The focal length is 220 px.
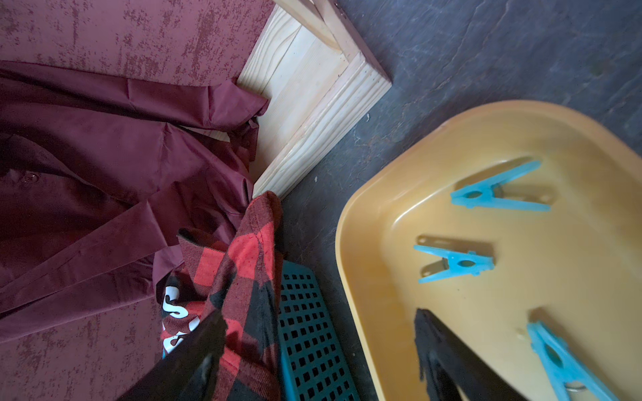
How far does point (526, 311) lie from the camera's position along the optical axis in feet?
0.491

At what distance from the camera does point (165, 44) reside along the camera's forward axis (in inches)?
15.12

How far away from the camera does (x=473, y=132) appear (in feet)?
0.466

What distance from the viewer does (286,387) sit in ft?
0.535

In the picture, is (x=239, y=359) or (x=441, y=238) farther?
(x=441, y=238)

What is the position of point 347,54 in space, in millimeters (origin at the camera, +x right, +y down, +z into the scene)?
(31, -135, 231)

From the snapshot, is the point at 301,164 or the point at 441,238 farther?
the point at 301,164

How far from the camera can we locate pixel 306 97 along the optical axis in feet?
1.148

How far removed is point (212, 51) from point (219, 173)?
23.1 centimetres

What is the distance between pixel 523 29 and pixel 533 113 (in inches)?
4.34

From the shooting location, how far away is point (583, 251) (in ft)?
0.441

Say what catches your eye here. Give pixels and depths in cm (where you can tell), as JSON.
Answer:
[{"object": "plaid shirt", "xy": [249, 249], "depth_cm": 19.2}, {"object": "clothespins", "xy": [455, 263], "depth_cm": 17.3}, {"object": "yellow tray", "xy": [410, 208], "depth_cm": 21.0}, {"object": "maroon shirt", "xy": [104, 146], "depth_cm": 34.6}, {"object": "rack", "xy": [313, 104]}]

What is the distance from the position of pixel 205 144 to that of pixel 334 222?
27.4 centimetres

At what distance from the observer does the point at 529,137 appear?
0.450 feet

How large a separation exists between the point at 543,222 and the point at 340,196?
0.182m

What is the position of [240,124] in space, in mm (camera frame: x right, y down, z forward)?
(-145, -127, 429)

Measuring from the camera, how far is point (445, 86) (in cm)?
20.8

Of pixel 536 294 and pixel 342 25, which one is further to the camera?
pixel 342 25
